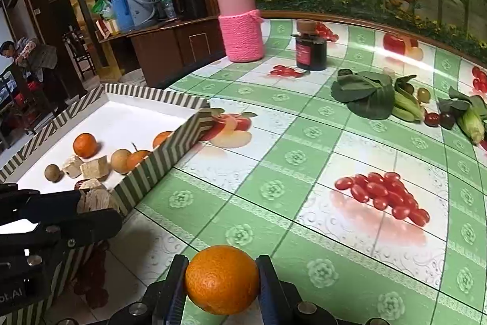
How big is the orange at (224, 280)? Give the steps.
Physical size ≈ 3.2 cm
Opposite edges: (184, 280), (259, 280)
Size in the image = 259 − 184 = 75 px
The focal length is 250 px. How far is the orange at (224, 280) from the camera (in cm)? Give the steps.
Distance = focal length × physical size ÷ size in the image = 250 × 3.2 ÷ 75 = 10.7 cm
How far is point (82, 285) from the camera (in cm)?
17.6
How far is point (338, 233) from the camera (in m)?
0.171
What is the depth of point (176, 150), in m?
0.246
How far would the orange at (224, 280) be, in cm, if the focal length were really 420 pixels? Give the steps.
Distance = focal length × physical size ÷ size in the image = 420 × 3.2 ÷ 75 = 17.9 cm
